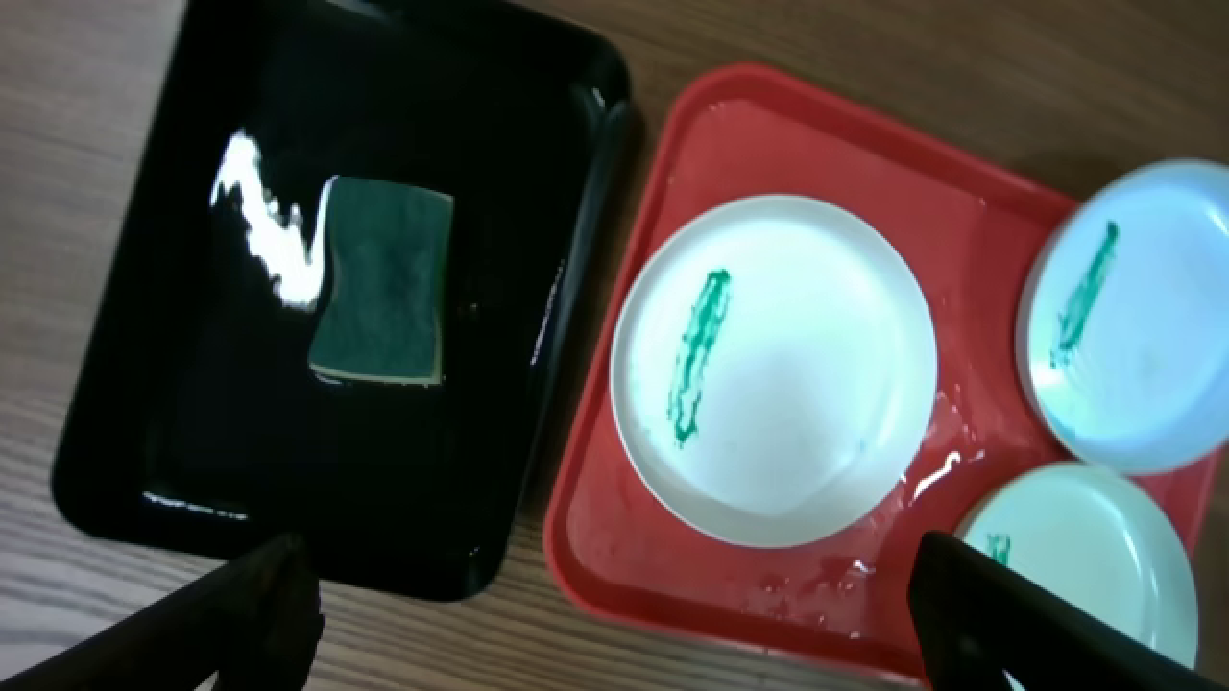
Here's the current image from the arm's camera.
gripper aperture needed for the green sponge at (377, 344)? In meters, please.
0.051 m.
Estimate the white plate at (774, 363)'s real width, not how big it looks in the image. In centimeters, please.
18.0 cm.
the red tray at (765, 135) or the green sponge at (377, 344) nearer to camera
The green sponge.
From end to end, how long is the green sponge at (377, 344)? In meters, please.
0.095 m.
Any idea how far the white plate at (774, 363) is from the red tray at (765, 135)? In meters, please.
0.125 m.
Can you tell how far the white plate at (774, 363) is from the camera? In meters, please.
0.345 m.
